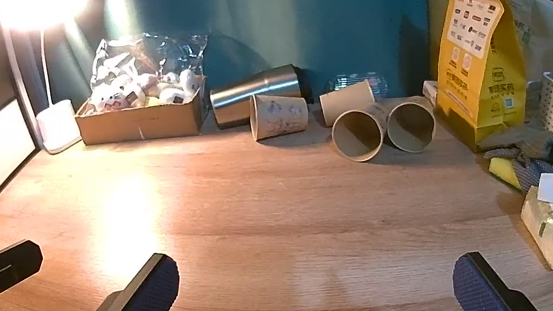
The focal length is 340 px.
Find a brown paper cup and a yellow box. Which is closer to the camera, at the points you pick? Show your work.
Brown paper cup: pixel (274, 116), depth ≈ 50.3 cm
Yellow box: pixel (482, 72), depth ≈ 39.8 cm
Compare the depths: 39.8 < 50.3
Closer: yellow box
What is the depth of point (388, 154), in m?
0.47
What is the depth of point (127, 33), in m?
0.54
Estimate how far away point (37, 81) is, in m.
0.54
